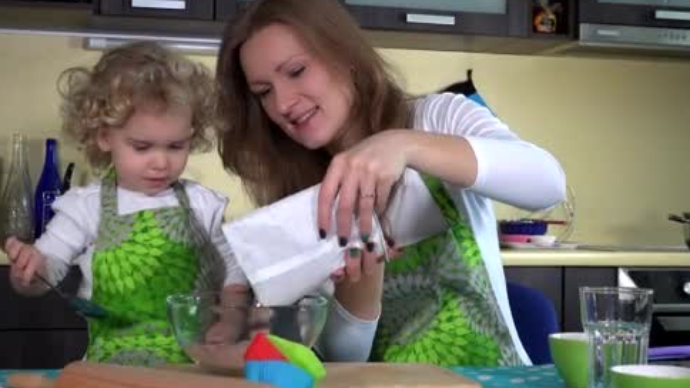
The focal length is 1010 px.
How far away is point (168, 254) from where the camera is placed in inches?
64.3

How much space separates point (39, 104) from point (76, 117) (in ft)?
4.11

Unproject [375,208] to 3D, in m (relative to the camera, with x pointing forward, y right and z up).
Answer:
(1.02, 0.03, -0.02)

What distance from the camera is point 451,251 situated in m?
1.48

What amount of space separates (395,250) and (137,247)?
0.57 meters

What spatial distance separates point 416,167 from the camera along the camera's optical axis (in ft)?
3.56

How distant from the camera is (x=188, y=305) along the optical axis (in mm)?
935

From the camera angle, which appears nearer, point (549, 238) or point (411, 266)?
point (411, 266)

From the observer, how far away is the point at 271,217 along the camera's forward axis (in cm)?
98

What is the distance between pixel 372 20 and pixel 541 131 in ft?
2.59

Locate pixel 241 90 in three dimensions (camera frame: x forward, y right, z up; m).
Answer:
(1.64, -0.17, 0.17)

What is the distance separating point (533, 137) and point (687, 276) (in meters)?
0.73

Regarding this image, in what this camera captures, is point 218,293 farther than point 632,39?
No

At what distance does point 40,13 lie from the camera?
8.90ft

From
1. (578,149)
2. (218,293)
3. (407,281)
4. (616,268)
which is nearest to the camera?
(218,293)

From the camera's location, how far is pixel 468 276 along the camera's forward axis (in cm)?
146

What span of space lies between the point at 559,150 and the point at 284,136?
74.3 inches

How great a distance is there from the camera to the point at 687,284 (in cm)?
282

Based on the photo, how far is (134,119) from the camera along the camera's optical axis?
163 cm

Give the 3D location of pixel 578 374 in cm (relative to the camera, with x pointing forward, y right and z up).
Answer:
(104, 24, -18)

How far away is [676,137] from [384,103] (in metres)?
2.20

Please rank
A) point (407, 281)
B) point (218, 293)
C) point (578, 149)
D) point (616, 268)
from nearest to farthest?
point (218, 293), point (407, 281), point (616, 268), point (578, 149)

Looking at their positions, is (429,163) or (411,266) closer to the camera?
(429,163)
